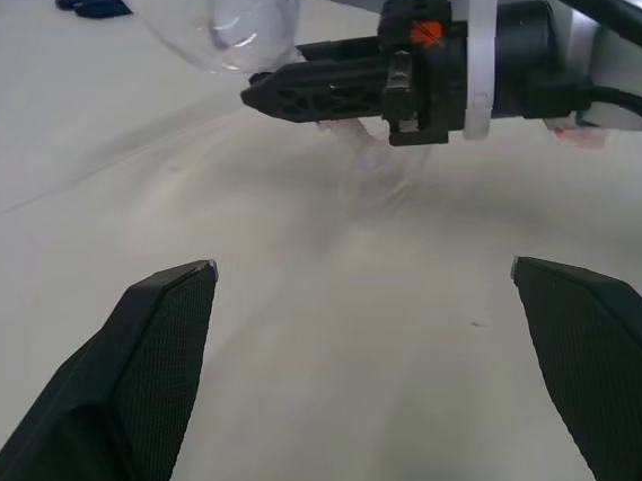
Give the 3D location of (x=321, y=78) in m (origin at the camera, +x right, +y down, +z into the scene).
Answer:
(0.000, -0.066, 0.179)

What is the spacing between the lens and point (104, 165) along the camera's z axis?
29.9cm

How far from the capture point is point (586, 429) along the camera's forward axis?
0.240ft

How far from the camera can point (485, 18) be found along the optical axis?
0.493 ft

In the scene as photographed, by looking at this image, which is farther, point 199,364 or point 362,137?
point 362,137

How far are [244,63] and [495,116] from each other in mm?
103

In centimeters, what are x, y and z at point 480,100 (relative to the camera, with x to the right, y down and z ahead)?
(6.0, -5.3, 16.5)

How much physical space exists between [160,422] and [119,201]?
22.9 cm

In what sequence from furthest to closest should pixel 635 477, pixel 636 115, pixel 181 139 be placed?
pixel 181 139 → pixel 636 115 → pixel 635 477

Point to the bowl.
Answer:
[212,11]

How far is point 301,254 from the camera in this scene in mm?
245

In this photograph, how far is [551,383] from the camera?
0.086 m

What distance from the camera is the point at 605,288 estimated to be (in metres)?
0.074

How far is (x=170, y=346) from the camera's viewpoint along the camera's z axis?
0.249ft

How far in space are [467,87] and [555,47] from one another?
0.108ft

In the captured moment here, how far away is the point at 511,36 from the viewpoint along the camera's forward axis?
155 millimetres

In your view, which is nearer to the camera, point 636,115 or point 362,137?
point 636,115
